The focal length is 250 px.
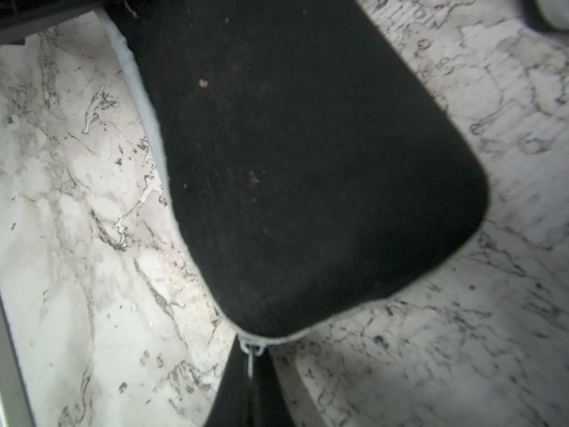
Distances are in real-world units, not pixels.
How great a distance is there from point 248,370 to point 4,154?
0.21 m

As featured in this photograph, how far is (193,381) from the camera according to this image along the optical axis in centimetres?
10.6

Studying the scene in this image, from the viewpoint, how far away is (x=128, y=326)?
0.11 metres

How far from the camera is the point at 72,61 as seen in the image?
6.12 inches

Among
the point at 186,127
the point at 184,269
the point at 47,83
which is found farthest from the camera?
the point at 47,83

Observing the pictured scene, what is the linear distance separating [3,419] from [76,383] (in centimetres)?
4.7

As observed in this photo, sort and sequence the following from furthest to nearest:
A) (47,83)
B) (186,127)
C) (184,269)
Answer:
(47,83)
(184,269)
(186,127)

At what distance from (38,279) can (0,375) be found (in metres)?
0.05

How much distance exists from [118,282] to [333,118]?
0.13m

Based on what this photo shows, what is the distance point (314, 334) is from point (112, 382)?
0.10 meters

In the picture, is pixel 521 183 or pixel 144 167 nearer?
pixel 521 183

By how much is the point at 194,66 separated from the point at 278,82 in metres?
0.04

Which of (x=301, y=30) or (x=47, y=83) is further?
(x=47, y=83)

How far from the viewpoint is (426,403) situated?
98mm

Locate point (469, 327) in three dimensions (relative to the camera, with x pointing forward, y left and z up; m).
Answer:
(0.101, -0.065, -0.038)

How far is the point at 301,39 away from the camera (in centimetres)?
10.5

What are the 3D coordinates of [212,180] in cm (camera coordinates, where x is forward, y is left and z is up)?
(8.7, 2.6, 1.1)

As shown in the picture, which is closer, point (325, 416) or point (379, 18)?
point (325, 416)

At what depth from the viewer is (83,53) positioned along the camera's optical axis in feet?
0.51

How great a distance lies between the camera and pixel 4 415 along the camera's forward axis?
0.371 ft

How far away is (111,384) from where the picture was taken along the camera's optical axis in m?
0.11

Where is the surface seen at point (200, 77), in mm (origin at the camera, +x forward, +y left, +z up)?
(99, 35, 53)

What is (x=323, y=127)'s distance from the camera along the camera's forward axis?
95mm
